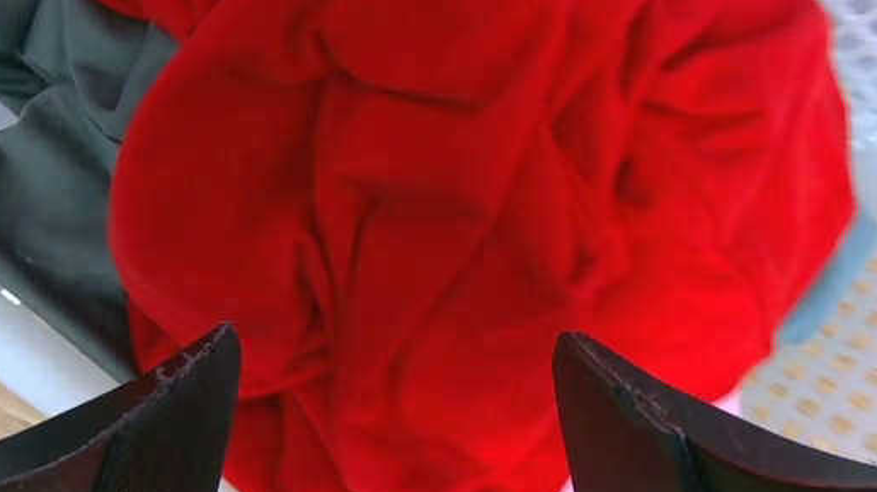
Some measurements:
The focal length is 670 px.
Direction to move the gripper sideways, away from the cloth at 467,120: left.
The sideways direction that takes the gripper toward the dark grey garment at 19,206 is left.
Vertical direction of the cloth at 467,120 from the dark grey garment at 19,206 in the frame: up
